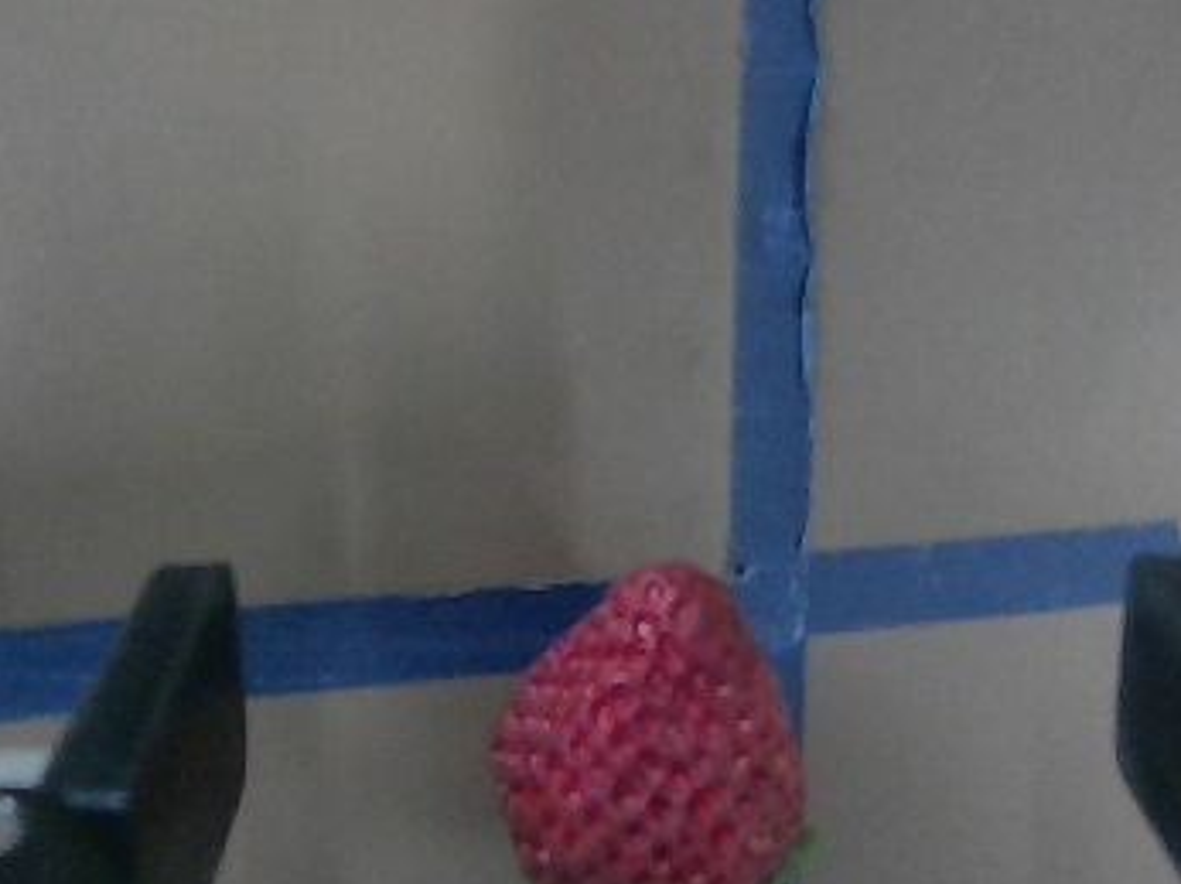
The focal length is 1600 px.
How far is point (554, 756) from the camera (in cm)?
15.1
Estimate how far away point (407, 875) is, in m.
0.171
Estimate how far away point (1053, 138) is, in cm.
18.1
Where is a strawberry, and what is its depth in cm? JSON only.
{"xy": [646, 756], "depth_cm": 14.7}
